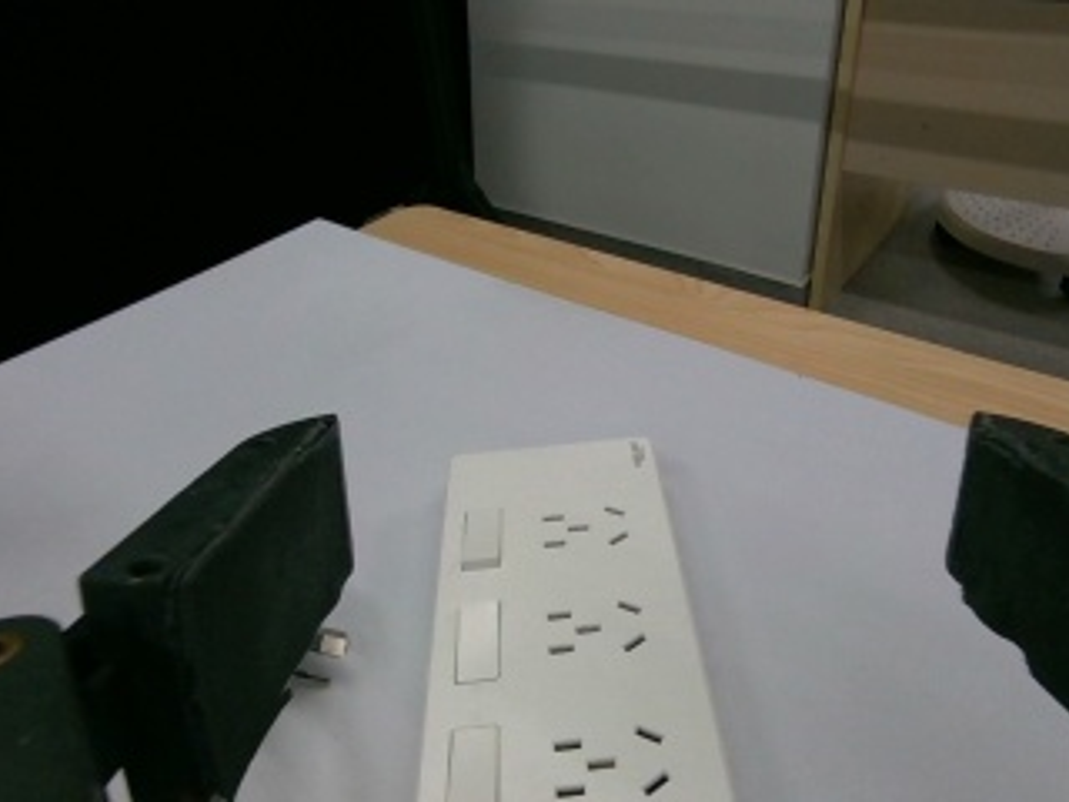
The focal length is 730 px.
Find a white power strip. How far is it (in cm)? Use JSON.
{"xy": [569, 716], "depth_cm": 21.0}
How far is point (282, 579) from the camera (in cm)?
7.7
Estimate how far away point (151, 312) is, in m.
0.472
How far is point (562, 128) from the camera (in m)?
1.660
